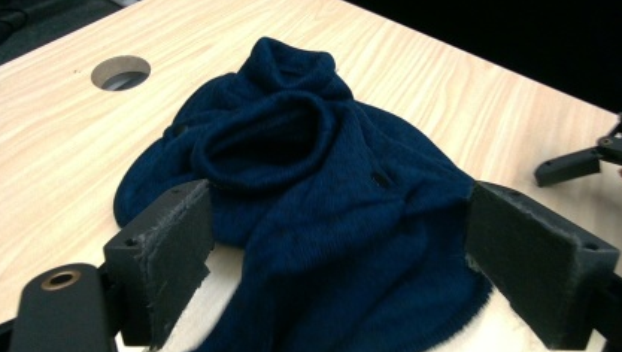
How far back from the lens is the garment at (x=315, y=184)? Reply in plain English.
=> The camera is separated from the garment at (x=315, y=184) by 165 millimetres.
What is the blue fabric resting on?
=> The blue fabric is on a light wood-grain table.
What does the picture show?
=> A crumpled dark blue cloth lies on a light wood-grain table between the black jaws of a gripper.
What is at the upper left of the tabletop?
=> A round hole
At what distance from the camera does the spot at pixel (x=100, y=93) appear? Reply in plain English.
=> The spot at pixel (x=100, y=93) sits 272 millimetres from the camera.
